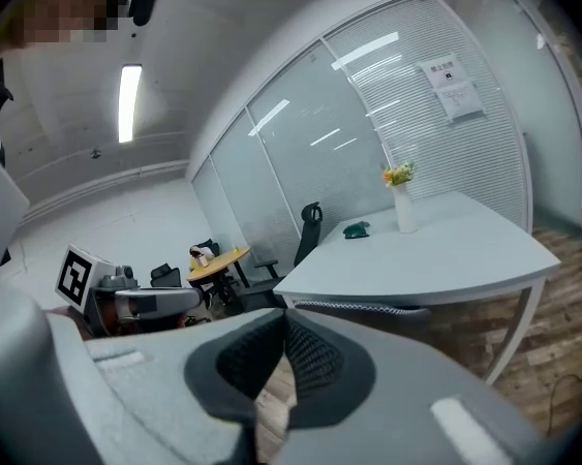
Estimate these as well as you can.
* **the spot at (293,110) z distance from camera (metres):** 1.29
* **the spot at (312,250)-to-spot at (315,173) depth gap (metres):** 0.35
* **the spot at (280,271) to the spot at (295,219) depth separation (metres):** 0.48
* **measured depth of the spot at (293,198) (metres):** 1.67
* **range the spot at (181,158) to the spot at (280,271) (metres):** 3.31
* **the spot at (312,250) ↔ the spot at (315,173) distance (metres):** 0.78
